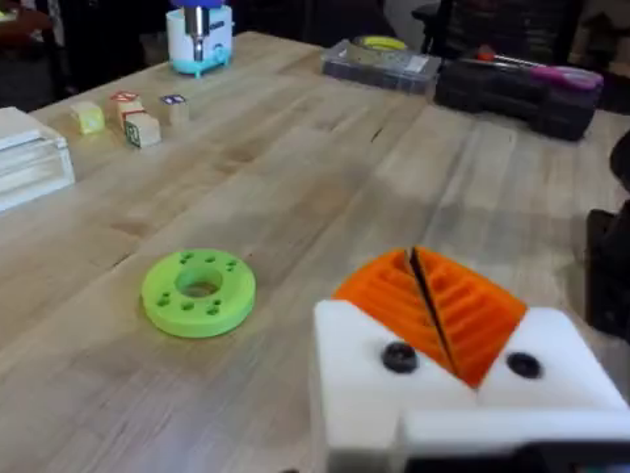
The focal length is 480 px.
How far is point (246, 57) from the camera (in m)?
0.906
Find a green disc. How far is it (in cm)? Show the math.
Position in the image: (198, 287)
Edge pixels: (142, 293), (253, 293)
Apparent span = 253 - 142 = 111 px
Real span: about 8.5 cm
Depth = focal length * real span / apparent span = 480 * 8.5 / 111 = 36.8 cm
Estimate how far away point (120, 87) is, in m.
0.738
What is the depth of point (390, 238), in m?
0.481
